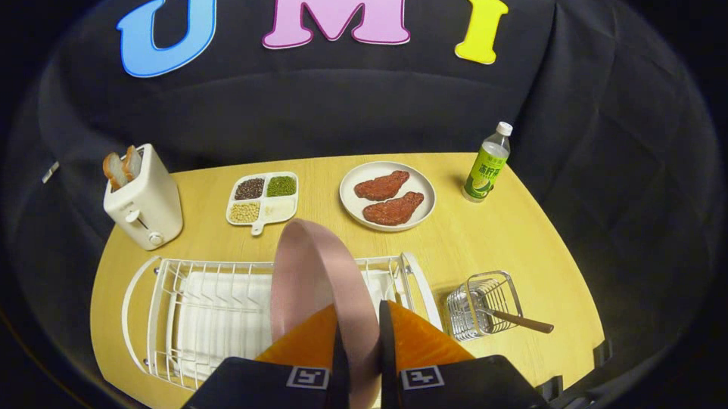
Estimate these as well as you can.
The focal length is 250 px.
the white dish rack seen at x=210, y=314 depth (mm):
304
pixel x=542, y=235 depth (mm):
463
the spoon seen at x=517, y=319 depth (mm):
235
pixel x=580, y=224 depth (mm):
677
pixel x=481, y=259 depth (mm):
423
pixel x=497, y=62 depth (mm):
548
